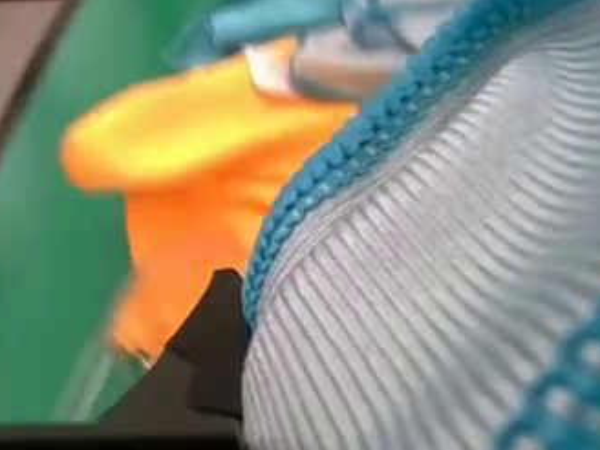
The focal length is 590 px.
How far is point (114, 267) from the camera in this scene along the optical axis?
1.098 feet

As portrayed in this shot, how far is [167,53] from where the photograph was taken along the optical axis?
1.392 feet

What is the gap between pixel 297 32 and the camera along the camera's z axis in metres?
0.386

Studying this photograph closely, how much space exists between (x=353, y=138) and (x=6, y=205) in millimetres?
341

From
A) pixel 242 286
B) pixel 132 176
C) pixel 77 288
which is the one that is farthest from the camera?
pixel 77 288

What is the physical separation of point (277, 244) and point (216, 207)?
0.707ft

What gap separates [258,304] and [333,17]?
34.1cm

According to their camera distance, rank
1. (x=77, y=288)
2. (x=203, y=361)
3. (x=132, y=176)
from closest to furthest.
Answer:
(x=203, y=361) → (x=132, y=176) → (x=77, y=288)

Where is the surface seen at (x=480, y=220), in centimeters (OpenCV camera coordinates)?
(2.1, -0.1, 7.7)

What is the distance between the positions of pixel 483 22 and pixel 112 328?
269 millimetres

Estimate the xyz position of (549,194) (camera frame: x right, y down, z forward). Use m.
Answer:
(0.028, -0.004, 0.074)

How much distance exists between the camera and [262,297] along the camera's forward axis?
84 mm

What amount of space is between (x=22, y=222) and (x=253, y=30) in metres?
0.197

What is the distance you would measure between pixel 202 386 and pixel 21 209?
0.347 meters

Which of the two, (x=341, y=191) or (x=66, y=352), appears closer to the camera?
(x=341, y=191)

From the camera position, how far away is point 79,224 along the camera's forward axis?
353 millimetres

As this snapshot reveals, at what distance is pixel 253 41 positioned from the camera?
0.387 metres

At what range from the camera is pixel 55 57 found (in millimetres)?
440

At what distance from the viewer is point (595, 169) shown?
2.87 inches

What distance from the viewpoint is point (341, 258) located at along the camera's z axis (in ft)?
0.266

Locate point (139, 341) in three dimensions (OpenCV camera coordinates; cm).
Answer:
(-8.3, 6.0, 29.9)

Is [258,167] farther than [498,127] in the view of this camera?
Yes
